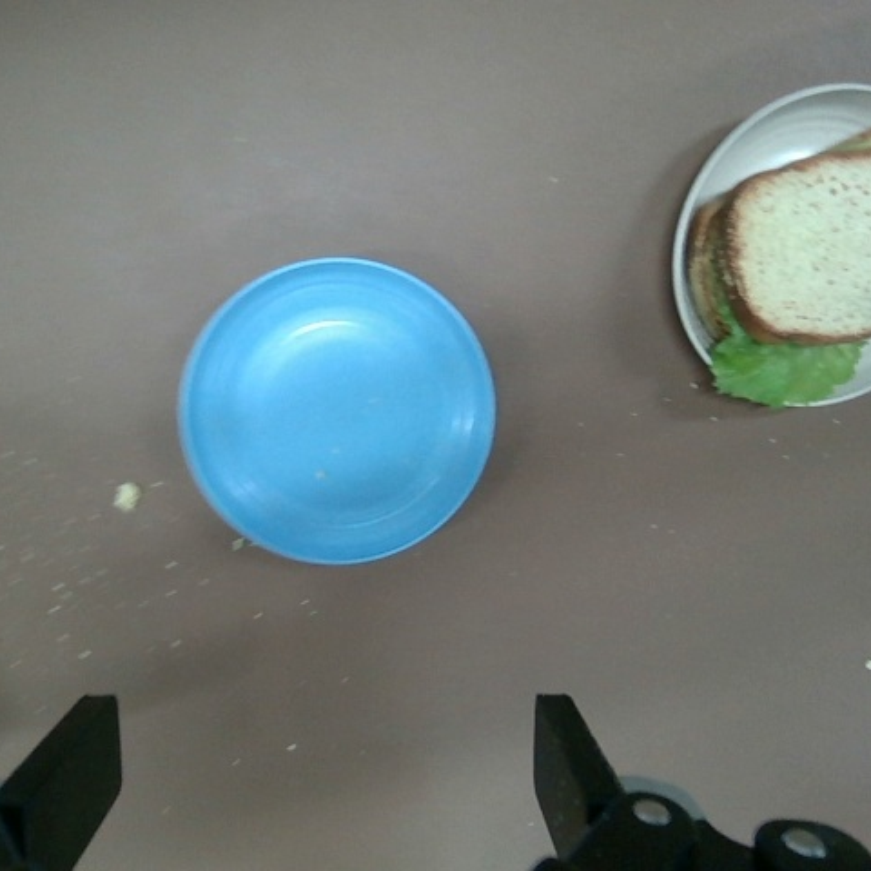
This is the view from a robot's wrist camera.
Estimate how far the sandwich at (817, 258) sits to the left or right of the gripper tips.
It comes to 11.3 in right.
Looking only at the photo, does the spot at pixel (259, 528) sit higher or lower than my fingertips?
In the photo, the spot at pixel (259, 528) appears higher than the fingertips.
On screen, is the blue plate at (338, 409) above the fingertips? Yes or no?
Yes.
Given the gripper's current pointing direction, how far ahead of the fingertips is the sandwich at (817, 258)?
Approximately 11.3 in.
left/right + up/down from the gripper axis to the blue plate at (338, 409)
You'd move 0.5 in left and 2.3 in up.
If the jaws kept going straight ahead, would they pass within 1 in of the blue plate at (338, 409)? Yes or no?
no
